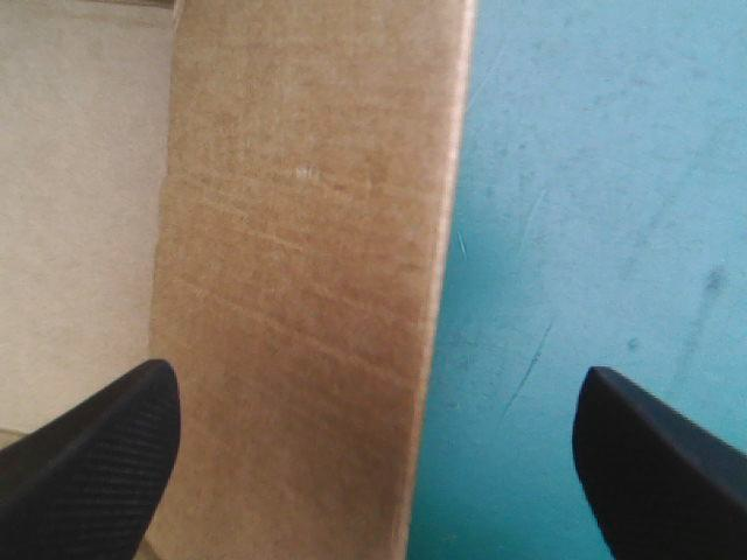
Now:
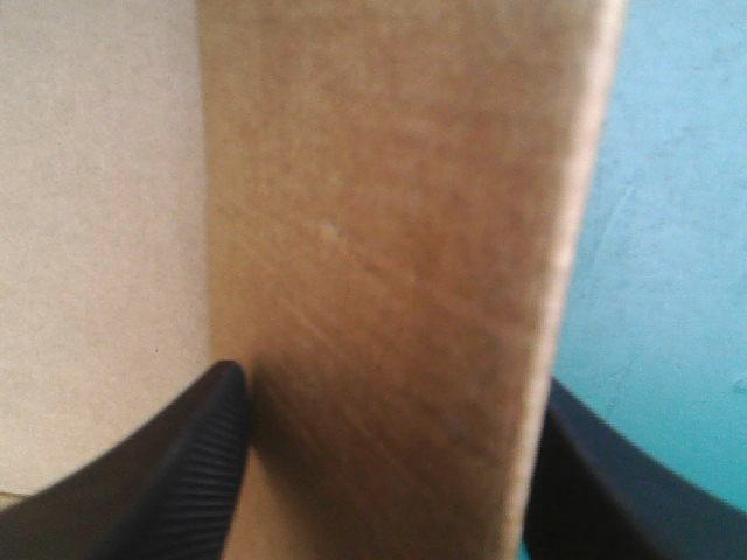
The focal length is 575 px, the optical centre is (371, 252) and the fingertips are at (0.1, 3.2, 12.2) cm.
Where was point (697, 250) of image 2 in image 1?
[593, 238]
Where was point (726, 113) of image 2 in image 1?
[607, 140]
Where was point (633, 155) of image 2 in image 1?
[544, 169]
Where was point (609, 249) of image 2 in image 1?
[531, 236]
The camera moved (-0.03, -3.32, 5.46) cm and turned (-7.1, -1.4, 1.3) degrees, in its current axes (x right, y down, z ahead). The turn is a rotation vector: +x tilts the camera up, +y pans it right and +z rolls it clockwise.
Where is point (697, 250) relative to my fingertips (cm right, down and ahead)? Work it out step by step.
Match in image 1: (593, 238)
Lens distortion: small
Corrected for the turn = (593, 238) rotated by (7.1, 1.4, -1.3) degrees = (611, 160)
Parallax in y = 160 - 250 = -90 px
Pixels from centre = 160 - 252 = -92 px
Depth = (focal length * move down - pixels from centre * move ahead) / parallax = (575 * (-3.32) - (-92) * 5.46) / (-90) = (-1909 - (-502.32)) / (-90) = -1406.68 / (-90) = 15.6 cm
Right of the camera = (x - centre x) * depth / focal length = (697 - 371) * 15.6 / 575 = 8.8 cm
Down from the camera = (y - centre y) * depth / focal length = (250 - 252) * 15.6 / 575 = -0.1 cm
Offset = (right, down, depth) - fingertips = (8.8, -0.1, 15.6) - (0.1, 3.2, 12.2) = (8.7, -3.3, 3.4) cm
Between the fingers? no
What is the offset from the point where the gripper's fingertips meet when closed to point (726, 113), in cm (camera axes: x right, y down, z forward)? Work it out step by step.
Match in image 1: (607, 140)
Lens distortion: small
Corrected for the turn = (607, 140) rotated by (7.1, 1.4, -1.3) degrees = (628, 56)
Parallax in x = 628 - 726 = -98 px
Pixels from centre = 628 - 371 = 257 px
Depth = (focal length * move right - pixels from centre * move ahead) / parallax = (575 * (-0.03) - 257 * 5.46) / (-98) = (-17.25 - 1403.22) / (-98) = -1420.47 / (-98) = 14.5 cm
Right of the camera: about 8.8 cm
Down from the camera: about -3.5 cm
Offset = (right, down, depth) - fingertips = (8.8, -3.5, 14.5) - (0.1, 3.2, 12.2) = (8.7, -6.7, 2.3) cm
Between the fingers? no
